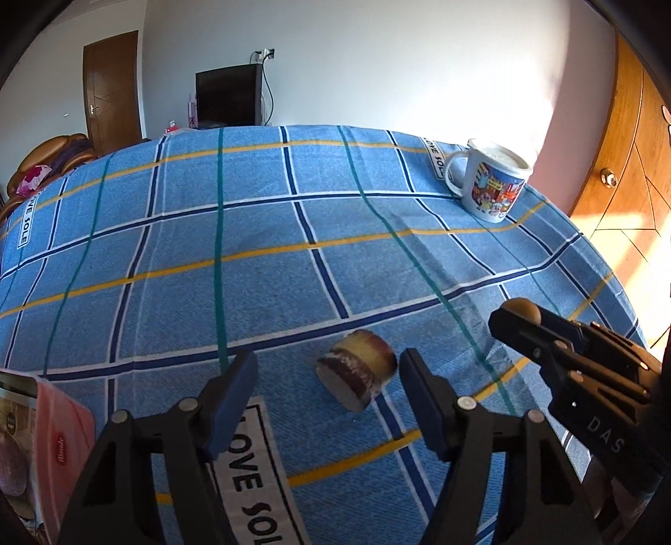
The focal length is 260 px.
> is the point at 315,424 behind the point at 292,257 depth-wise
No
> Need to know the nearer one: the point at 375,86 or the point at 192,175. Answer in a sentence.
The point at 192,175 sits closer.
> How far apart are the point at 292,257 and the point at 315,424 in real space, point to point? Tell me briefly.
About 12.4 cm, straight-line.
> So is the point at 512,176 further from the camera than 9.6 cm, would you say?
Yes
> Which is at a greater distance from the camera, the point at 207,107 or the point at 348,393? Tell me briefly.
Farther: the point at 207,107
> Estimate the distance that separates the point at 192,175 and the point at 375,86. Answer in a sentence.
It's about 107.3 cm.
